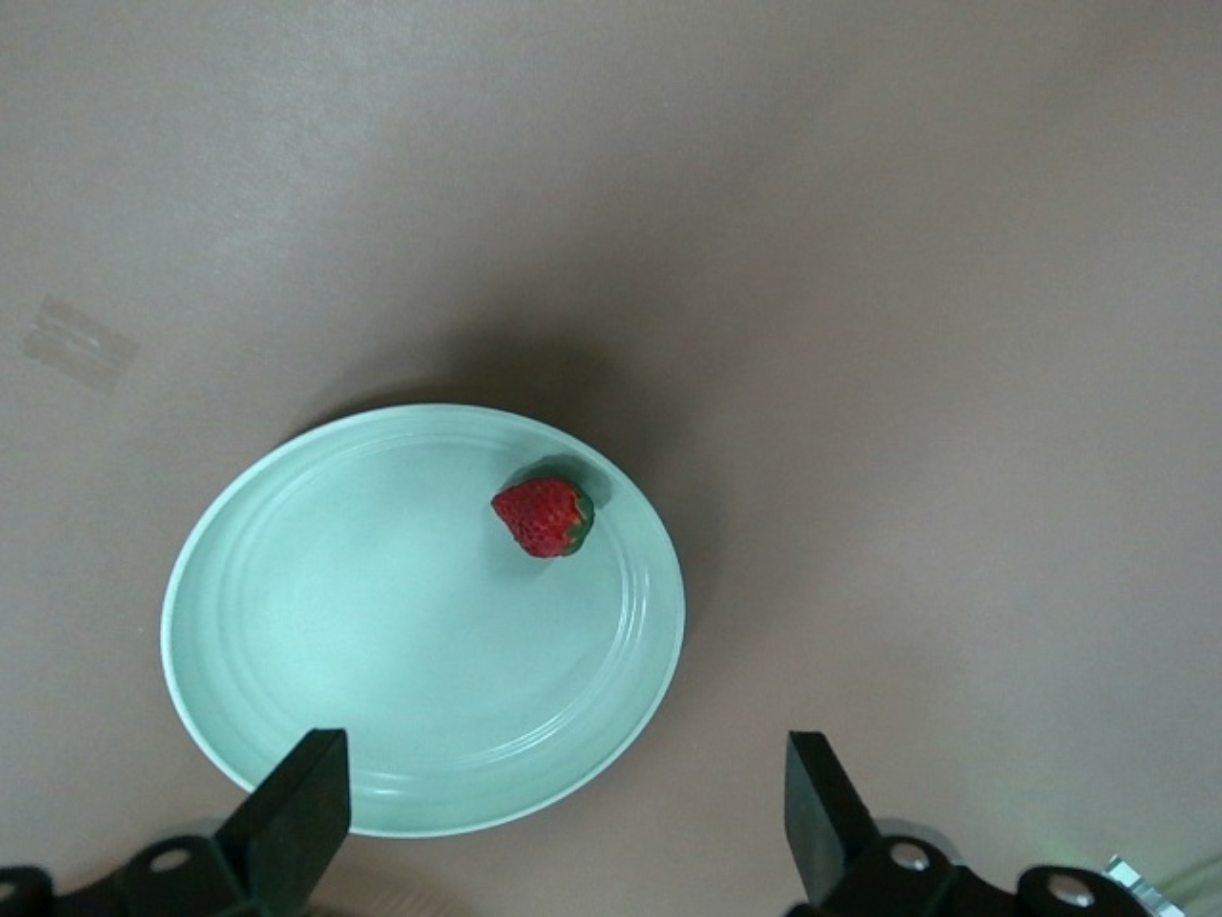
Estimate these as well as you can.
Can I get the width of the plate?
roughly 19.4 cm
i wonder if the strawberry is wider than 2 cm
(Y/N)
Y
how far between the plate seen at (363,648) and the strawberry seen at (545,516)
roughly 10.2 cm
